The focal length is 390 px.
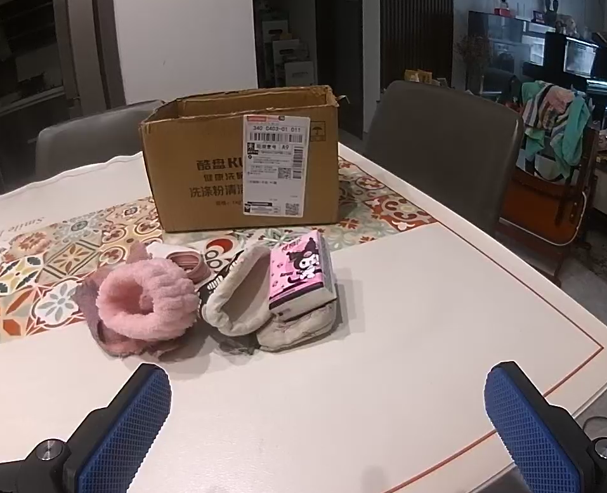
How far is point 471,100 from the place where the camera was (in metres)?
0.565

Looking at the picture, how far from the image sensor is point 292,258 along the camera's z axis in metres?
0.340

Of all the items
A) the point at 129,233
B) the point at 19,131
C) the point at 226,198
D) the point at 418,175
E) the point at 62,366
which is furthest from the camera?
the point at 19,131

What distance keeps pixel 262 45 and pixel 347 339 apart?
3.989m

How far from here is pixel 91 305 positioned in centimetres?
33.3

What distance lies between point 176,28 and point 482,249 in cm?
151.3

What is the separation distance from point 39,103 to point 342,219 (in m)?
3.528

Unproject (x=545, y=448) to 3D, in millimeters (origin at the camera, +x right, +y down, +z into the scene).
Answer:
(53, 45, 66)

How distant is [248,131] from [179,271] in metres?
0.186

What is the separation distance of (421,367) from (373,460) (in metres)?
0.091

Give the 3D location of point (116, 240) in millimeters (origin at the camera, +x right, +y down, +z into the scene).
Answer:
(-256, -9, 493)

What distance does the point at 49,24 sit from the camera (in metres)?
2.636

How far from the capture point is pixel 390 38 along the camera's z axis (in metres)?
2.469

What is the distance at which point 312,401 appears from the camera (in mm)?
270

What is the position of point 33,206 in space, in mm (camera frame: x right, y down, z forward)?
(-534, -80, 638)

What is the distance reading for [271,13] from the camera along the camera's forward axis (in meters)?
3.673

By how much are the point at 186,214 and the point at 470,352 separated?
0.362 m

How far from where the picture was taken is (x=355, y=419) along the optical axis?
255 millimetres

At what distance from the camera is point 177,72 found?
4.854 ft

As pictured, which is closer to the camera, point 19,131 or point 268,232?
point 268,232

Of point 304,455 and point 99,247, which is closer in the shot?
point 304,455

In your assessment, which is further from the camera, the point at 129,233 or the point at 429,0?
the point at 429,0

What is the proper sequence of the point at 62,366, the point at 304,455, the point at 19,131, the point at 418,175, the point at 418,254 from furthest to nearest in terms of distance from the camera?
the point at 19,131 → the point at 418,175 → the point at 418,254 → the point at 62,366 → the point at 304,455
